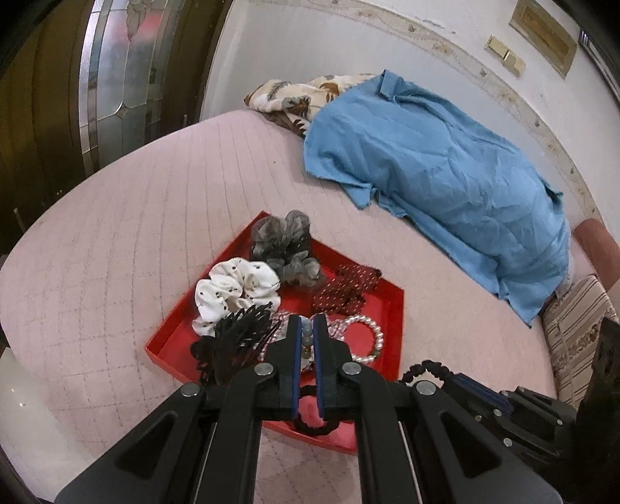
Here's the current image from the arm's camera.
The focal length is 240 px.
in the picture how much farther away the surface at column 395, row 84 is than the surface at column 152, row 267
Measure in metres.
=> 0.363 meters
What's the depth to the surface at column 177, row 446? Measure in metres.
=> 0.042 meters
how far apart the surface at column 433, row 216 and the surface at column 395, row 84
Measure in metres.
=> 0.481 meters
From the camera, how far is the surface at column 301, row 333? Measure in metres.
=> 0.108 meters
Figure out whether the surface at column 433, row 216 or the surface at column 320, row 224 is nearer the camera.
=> the surface at column 320, row 224
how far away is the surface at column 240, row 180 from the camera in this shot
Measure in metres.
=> 0.409 meters
